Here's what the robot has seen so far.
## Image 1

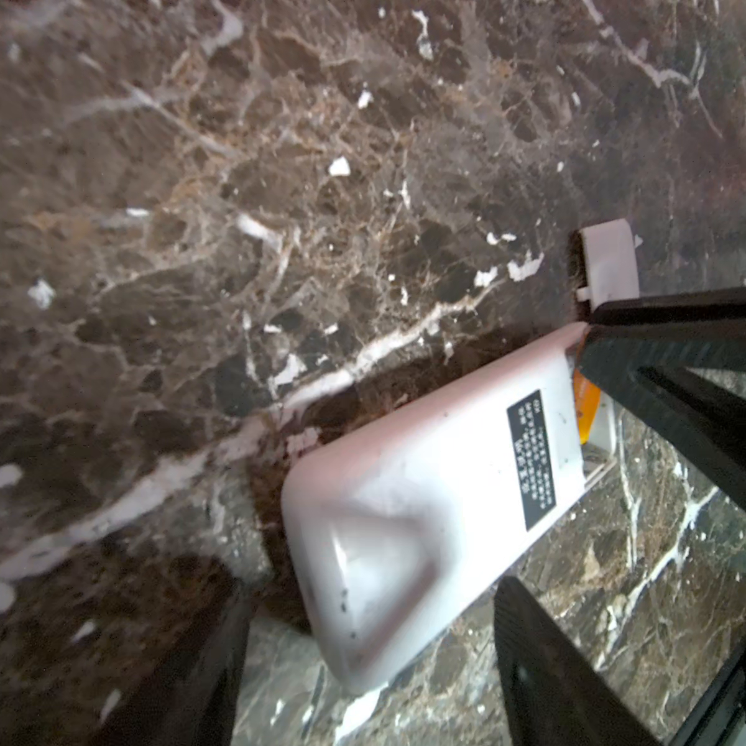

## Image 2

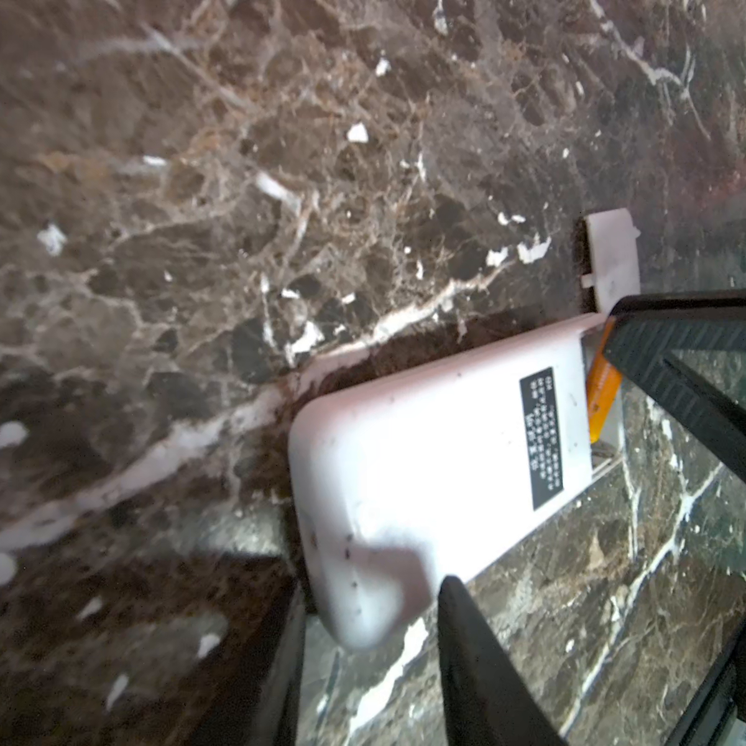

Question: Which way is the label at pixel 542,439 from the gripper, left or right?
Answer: Right

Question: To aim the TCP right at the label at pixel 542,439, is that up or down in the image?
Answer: Up

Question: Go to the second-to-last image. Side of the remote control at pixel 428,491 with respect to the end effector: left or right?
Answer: Right

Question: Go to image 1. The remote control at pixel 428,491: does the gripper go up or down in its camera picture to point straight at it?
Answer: Up

